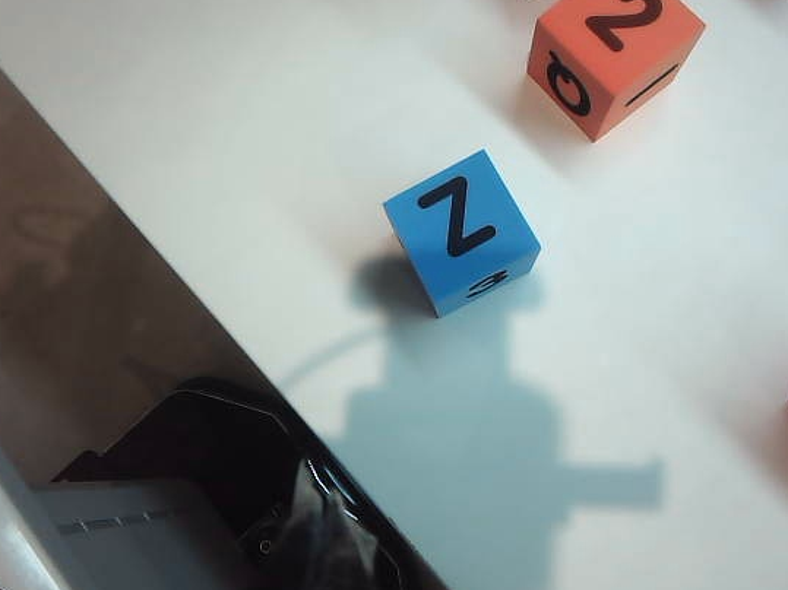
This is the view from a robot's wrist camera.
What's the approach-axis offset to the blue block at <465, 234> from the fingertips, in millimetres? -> 180 millimetres
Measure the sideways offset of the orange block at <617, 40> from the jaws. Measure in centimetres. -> 10.4 centimetres to the right
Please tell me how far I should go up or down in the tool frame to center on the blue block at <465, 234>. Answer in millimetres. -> 55 millimetres down
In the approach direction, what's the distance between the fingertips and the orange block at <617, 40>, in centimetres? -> 23.3 centimetres
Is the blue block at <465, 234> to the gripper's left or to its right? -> Right
